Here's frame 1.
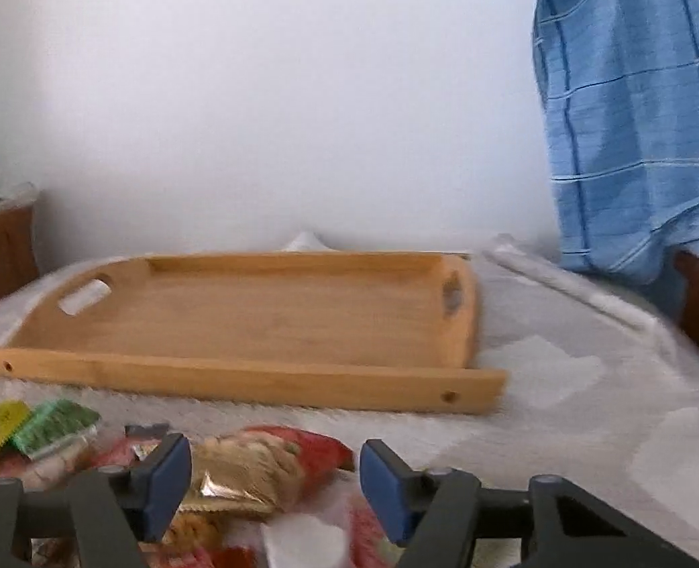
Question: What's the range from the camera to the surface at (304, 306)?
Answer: about 0.415 meters

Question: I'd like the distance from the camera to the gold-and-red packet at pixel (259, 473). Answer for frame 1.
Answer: about 0.180 meters

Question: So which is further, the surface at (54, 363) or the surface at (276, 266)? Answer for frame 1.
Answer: the surface at (276, 266)

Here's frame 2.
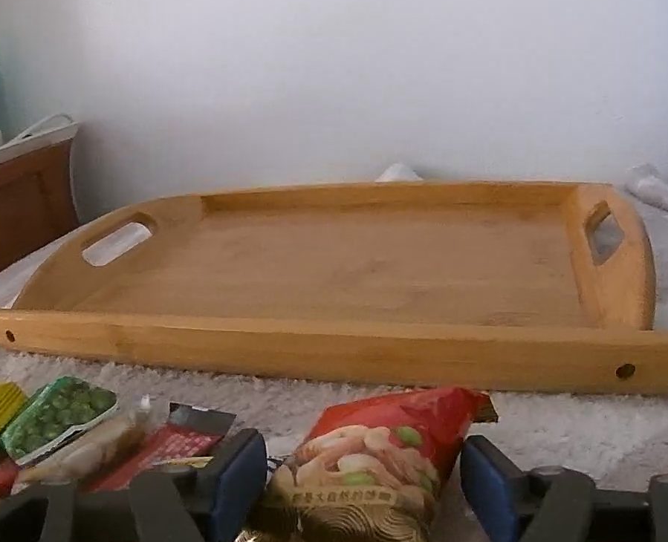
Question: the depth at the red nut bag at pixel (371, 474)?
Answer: about 0.114 meters

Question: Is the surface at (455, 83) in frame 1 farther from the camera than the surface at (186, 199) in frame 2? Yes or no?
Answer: yes

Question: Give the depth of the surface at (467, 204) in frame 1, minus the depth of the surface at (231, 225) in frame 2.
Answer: 0.230 meters

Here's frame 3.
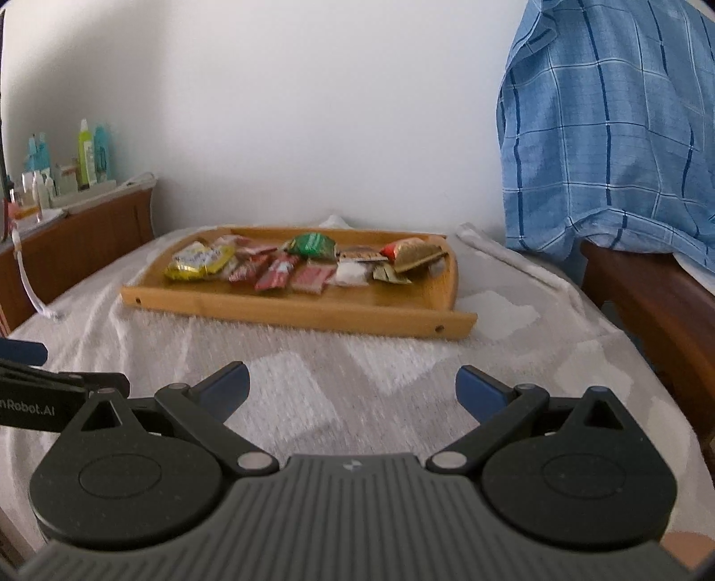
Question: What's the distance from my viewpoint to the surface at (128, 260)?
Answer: about 0.510 meters

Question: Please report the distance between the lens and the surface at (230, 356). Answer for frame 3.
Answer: about 0.263 meters

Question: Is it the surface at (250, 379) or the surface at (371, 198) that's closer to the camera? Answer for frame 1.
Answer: the surface at (250, 379)

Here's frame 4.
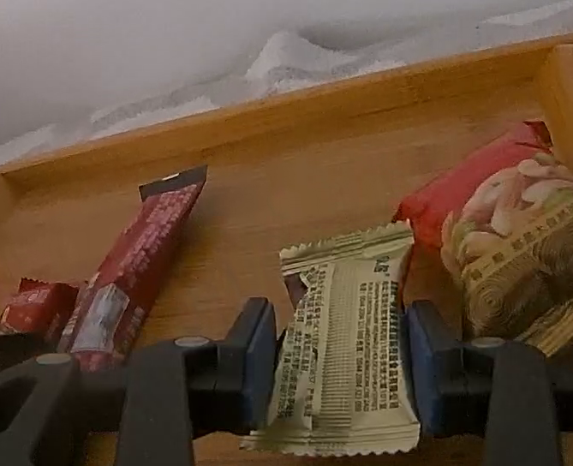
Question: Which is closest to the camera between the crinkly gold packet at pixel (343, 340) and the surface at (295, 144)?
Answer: the crinkly gold packet at pixel (343, 340)

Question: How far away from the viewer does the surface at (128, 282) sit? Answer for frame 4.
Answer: about 0.224 meters

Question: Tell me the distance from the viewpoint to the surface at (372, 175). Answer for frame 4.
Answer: about 0.256 meters

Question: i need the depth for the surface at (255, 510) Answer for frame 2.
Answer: about 0.112 meters

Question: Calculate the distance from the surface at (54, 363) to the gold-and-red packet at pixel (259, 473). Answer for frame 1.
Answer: about 0.210 meters

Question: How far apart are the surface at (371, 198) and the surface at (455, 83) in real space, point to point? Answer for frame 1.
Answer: about 0.200 meters

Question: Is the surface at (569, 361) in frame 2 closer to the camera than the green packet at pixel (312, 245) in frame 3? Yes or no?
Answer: yes

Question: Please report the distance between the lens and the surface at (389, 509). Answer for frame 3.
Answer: about 0.044 meters

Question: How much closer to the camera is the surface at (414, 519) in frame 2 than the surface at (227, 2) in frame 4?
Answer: 0.383 meters

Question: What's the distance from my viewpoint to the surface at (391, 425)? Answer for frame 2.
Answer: about 0.130 meters

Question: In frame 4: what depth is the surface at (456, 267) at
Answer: about 0.153 meters

